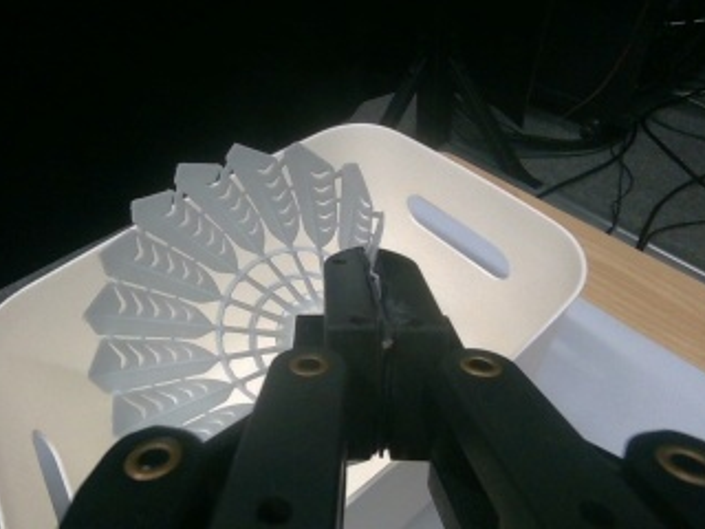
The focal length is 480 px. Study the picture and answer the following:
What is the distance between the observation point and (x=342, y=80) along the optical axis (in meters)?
1.491

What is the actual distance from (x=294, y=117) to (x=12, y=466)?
139.0 cm

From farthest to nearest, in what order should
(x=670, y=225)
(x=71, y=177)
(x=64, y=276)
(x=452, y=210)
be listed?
(x=670, y=225) > (x=71, y=177) > (x=452, y=210) > (x=64, y=276)

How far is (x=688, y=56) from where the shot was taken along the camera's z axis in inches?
60.75

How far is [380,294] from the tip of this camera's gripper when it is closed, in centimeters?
1.9

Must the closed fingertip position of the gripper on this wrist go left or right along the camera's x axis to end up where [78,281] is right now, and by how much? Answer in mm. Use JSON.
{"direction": "left", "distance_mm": 149}

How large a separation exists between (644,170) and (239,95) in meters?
1.177

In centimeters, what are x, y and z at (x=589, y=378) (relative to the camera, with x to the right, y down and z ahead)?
(16.2, 7.8, 34.1)

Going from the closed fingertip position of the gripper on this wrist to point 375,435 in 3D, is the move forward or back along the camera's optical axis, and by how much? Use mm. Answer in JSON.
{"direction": "back", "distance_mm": 31}

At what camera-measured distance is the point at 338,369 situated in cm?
7.2

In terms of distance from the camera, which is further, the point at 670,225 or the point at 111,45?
the point at 670,225

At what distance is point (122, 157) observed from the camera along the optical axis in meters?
1.184

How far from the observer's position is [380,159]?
31.8 cm

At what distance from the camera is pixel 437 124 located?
60.62 inches

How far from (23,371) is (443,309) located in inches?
10.21

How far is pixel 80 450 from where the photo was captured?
24.9 centimetres

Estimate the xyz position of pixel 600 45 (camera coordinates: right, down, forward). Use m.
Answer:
(0.609, -0.542, 1.219)

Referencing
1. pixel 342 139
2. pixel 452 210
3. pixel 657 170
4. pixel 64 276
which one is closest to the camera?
pixel 64 276

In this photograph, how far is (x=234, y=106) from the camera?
1313 millimetres

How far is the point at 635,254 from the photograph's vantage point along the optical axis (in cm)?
43.7

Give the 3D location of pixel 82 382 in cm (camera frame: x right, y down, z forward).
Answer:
(-16.3, 7.1, 27.8)

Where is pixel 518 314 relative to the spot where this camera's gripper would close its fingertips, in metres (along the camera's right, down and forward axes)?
(0.096, 0.023, 0.173)

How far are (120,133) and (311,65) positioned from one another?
0.578 metres

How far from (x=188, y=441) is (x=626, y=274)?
444mm

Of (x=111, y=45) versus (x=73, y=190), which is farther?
(x=73, y=190)

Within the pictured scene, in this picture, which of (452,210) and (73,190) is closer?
(452,210)

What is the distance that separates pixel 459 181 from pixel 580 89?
4.113ft
